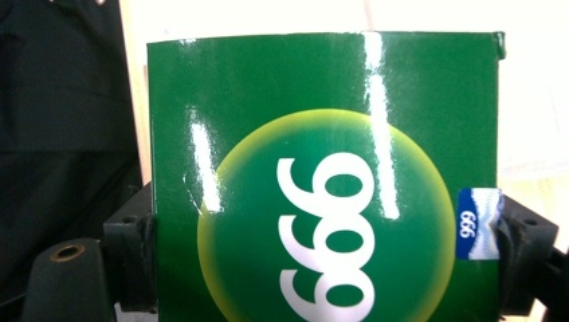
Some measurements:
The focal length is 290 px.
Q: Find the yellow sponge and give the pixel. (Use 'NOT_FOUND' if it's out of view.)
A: NOT_FOUND
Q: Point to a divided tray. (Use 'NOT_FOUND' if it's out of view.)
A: NOT_FOUND
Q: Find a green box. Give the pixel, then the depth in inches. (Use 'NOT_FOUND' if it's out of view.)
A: <322, 181>, 2.6 inches
